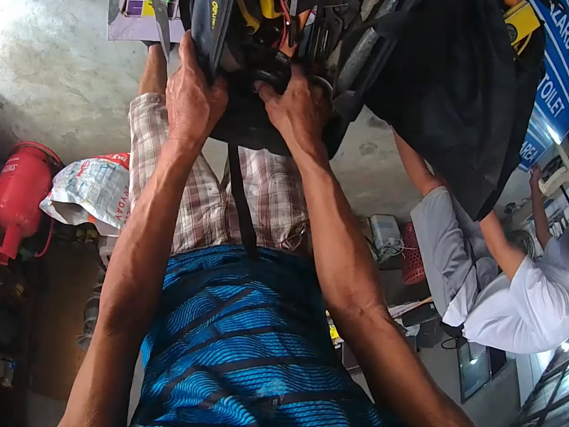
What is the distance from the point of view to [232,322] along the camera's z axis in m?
0.253

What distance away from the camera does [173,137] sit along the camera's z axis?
0.313 m

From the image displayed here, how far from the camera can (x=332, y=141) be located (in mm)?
397

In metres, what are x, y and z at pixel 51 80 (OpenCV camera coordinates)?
(-0.893, -0.538, 0.721)

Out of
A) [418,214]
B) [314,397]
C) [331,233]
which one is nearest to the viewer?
[314,397]

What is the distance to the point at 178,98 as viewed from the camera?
11.94 inches

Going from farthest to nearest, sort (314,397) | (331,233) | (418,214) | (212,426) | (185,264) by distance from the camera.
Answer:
(418,214) > (185,264) > (331,233) > (314,397) > (212,426)

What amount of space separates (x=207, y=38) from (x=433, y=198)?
0.945 metres

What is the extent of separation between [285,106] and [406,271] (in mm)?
2346

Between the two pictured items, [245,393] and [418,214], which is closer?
[245,393]

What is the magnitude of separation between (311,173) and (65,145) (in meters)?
1.266

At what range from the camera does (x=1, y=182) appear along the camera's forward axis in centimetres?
73.4

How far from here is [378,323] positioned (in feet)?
1.004

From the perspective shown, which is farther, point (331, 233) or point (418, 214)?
point (418, 214)

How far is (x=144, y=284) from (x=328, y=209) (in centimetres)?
24.0

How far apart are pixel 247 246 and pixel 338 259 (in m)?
0.135

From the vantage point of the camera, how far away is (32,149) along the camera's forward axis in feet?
2.948

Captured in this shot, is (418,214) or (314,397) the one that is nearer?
(314,397)

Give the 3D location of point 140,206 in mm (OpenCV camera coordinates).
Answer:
(-168, -8, 297)

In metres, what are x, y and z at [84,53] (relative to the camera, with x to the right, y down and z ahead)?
(-0.705, -0.597, 0.699)

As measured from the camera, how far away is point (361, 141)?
4.533ft

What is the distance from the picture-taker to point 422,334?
228.6 cm

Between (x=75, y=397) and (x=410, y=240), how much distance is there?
2503mm
